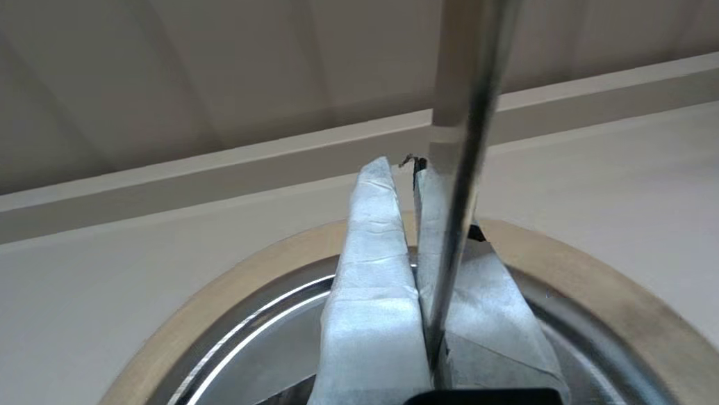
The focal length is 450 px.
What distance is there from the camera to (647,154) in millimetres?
268

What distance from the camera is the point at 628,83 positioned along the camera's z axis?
269mm

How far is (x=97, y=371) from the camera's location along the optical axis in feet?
0.721

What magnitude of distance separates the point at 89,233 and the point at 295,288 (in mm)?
138

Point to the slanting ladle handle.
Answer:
(472, 81)

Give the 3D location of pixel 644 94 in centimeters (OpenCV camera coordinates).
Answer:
(17.9, -6.8, 27.5)

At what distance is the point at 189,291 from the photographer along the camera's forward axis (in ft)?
0.793

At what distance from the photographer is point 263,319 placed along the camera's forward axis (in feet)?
0.728

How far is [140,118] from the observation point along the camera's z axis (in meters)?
0.263

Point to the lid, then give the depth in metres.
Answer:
(250, 344), 0.216 metres

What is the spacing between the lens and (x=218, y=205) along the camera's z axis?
0.897 feet

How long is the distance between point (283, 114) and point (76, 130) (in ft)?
0.389

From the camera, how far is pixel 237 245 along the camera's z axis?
0.255 m

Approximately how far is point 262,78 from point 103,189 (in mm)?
110

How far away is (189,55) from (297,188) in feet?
0.312

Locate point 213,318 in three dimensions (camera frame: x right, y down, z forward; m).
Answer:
(-0.071, 0.056, 0.221)
